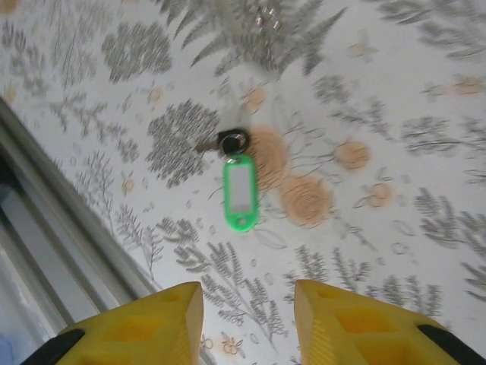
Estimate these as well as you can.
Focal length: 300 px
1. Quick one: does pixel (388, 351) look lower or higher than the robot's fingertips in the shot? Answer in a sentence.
Pixel (388, 351) is lower in the shot.
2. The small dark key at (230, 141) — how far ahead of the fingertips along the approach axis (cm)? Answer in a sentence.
Depth-wise, along the approach, the small dark key at (230, 141) lies in front of the fingers by 11.6 centimetres.
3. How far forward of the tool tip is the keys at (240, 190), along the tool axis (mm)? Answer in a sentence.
For the fingertips to be even with the keys at (240, 190), the arm must advance 102 millimetres.
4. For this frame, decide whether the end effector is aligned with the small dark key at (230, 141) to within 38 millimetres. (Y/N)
Y.
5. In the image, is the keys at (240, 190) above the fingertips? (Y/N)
Y.
